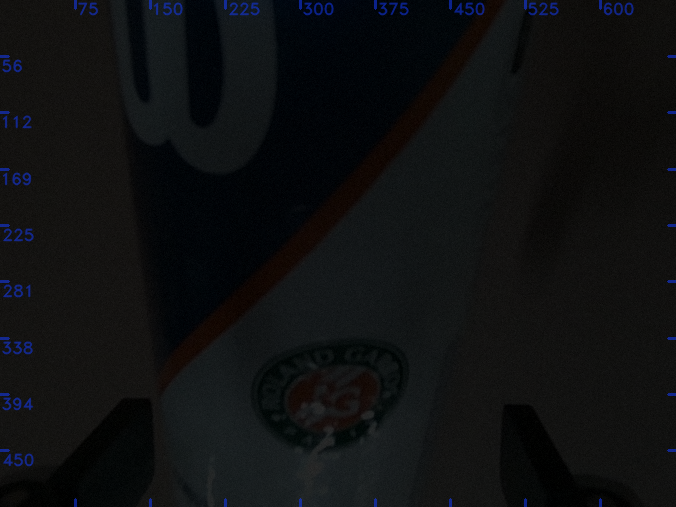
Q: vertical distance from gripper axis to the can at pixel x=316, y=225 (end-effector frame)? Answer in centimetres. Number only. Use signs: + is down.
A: -7
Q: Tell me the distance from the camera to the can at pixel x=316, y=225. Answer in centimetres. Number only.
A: 9
